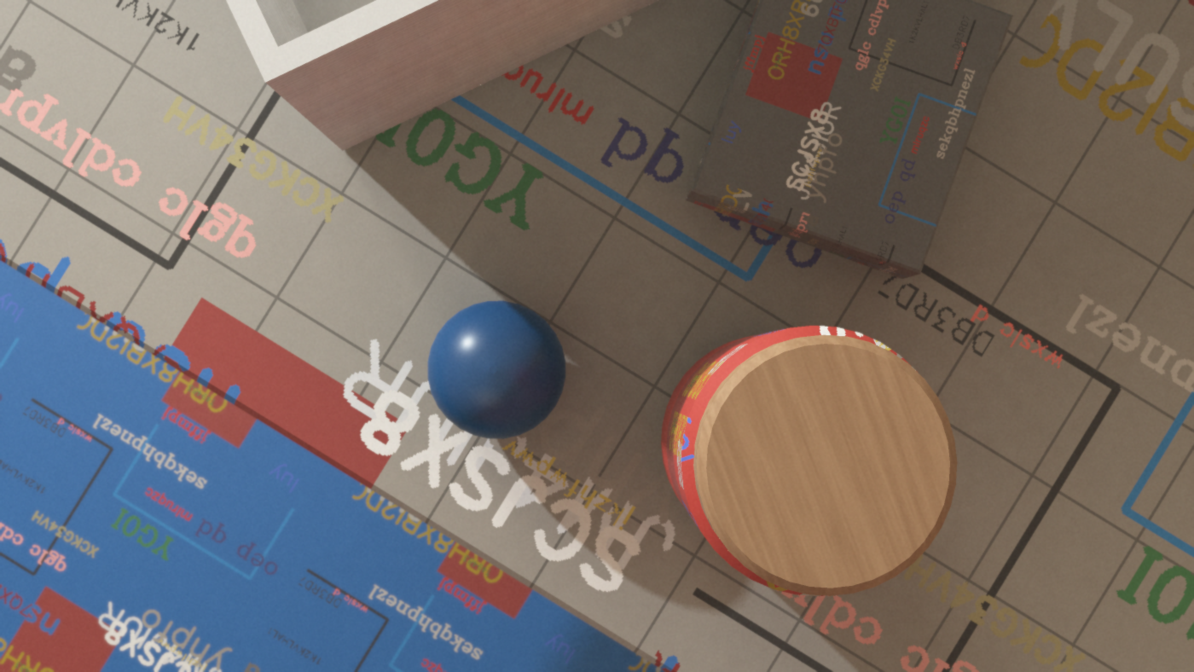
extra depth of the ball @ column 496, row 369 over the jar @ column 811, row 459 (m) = 0.095
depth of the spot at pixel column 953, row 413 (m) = 0.504
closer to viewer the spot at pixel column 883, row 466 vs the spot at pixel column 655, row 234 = spot at pixel column 883, row 466
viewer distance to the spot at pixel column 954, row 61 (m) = 0.477
